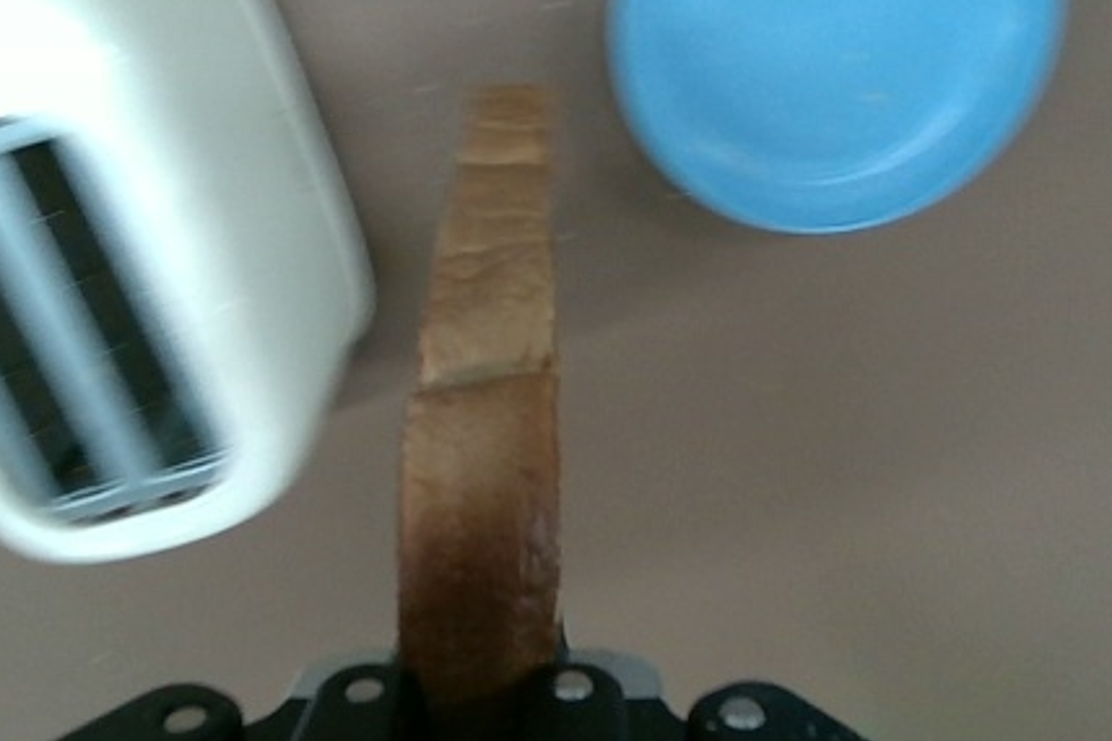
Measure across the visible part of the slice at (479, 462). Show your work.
Real size ~ 2.1 cm
Edge pixels: (401, 462), (559, 462)
Size in pixels = 559 - 401 = 158 px
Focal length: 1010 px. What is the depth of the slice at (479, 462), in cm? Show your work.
Distance from the camera = focal length * real size / size in pixels = 1010 * 2.1 / 158 = 13.4 cm
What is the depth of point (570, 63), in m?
0.478
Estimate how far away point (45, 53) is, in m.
0.310
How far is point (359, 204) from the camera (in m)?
0.500
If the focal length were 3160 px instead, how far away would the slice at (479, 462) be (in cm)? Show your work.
Distance from the camera = focal length * real size / size in pixels = 3160 * 2.1 / 158 = 42.0 cm
